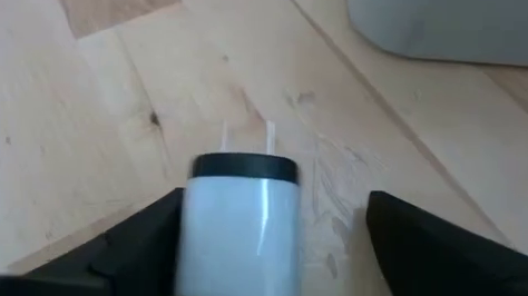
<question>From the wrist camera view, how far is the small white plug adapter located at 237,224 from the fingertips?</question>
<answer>roughly 3 centimeters</answer>
